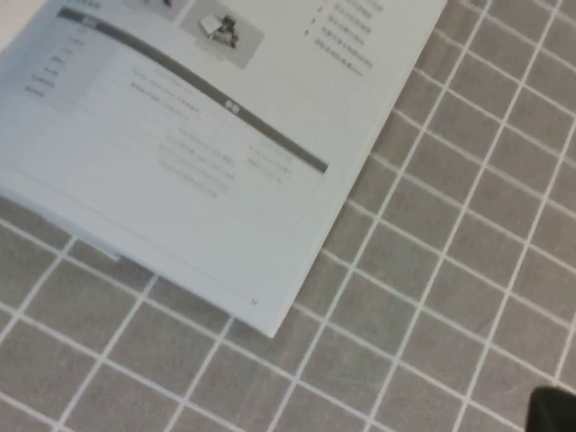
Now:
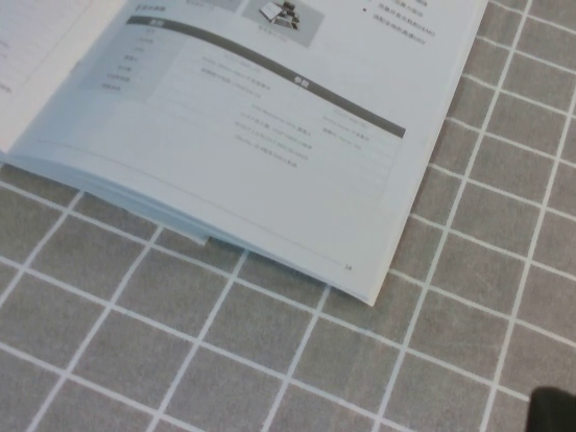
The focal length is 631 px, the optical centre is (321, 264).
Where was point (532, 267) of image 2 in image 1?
[422, 312]
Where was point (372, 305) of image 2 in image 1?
[271, 337]
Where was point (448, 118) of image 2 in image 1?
[371, 155]
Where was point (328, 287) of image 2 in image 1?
[232, 318]
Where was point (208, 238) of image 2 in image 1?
[120, 256]
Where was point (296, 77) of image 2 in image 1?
[228, 101]
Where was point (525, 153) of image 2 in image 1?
[436, 199]
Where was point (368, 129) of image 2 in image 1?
[293, 162]
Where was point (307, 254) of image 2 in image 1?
[217, 284]
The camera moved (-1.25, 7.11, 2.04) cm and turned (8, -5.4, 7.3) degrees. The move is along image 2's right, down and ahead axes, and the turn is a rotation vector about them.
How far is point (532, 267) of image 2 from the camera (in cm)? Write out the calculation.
Match in image 1: (422, 312)
Lens distortion: small
Without the rotation = (422, 312) rotated by (-8, 5.4, -7.3) degrees = (498, 386)
Parallax in y = 386 - 267 = 119 px
Pixels from centre = 386 - 264 = 122 px
Depth = (focal length * move down - pixels from centre * move ahead) / parallax = (631 * 7.11 - 122 * 2.04) / 119 = (4486.41 - 248.88) / 119 = 4237.53 / 119 = 35.6 cm
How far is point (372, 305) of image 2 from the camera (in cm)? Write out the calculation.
Match in image 1: (271, 337)
Lens distortion: small
Without the rotation = (271, 337) rotated by (-8, 5.4, -7.3) degrees = (346, 430)
Parallax in y = 430 - 305 = 125 px
Pixels from centre = 430 - 264 = 166 px
Depth = (focal length * move down - pixels from centre * move ahead) / parallax = (631 * 7.11 - 166 * 2.04) / 125 = (4486.41 - 338.64) / 125 = 4147.77 / 125 = 33.2 cm
